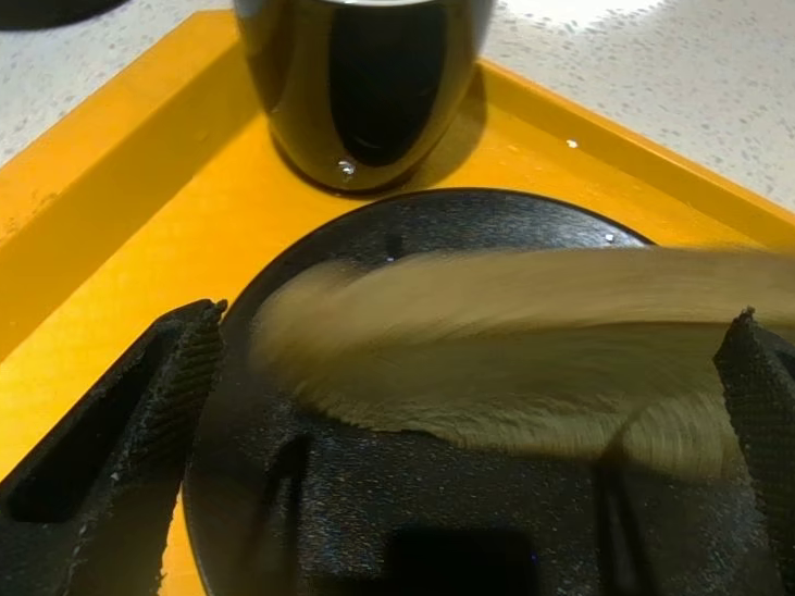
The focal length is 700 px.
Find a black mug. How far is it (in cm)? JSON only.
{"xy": [363, 73], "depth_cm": 22.0}
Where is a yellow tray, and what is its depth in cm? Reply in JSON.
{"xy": [33, 301], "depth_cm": 24.5}
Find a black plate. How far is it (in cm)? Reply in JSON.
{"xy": [401, 219], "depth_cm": 25.8}
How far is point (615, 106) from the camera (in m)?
0.326
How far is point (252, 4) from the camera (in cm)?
21.3
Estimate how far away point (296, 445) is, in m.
0.227
